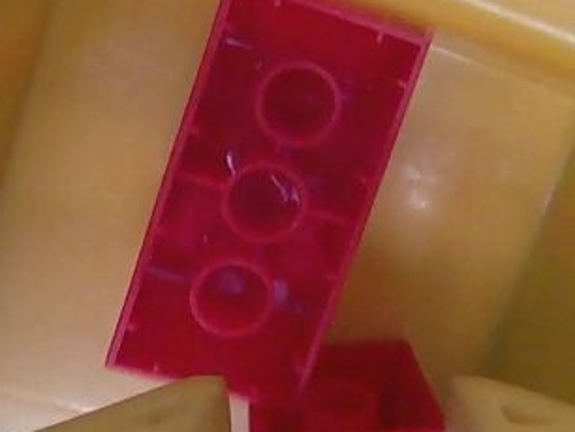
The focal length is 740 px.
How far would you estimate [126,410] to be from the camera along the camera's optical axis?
0.08 metres

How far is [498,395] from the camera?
0.276 feet

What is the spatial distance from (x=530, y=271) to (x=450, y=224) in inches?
0.73

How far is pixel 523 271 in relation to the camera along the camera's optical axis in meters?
0.14

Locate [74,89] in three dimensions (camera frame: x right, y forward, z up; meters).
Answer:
(-0.037, 0.130, 0.022)

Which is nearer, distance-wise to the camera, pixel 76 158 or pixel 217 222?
pixel 217 222

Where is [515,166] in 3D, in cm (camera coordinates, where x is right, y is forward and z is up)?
(4.4, 13.9, 1.0)

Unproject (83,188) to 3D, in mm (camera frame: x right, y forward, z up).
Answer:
(-37, 137, 5)

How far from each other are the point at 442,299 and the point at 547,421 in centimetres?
7.0

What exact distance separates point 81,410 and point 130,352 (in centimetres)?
5.0

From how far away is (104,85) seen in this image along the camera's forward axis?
0.13 meters

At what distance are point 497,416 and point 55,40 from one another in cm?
9.4

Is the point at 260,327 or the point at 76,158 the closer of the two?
the point at 260,327

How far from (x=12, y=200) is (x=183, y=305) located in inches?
1.95

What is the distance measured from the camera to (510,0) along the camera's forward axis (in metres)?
0.06

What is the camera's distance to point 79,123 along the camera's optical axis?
0.13m

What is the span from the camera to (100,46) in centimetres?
12.8

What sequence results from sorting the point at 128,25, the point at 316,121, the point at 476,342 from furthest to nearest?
the point at 476,342
the point at 128,25
the point at 316,121

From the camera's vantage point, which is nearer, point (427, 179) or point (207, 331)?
point (207, 331)

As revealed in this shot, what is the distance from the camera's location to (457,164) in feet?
0.45

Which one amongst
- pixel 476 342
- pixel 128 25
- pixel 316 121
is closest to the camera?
pixel 316 121

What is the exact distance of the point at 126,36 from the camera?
0.13m
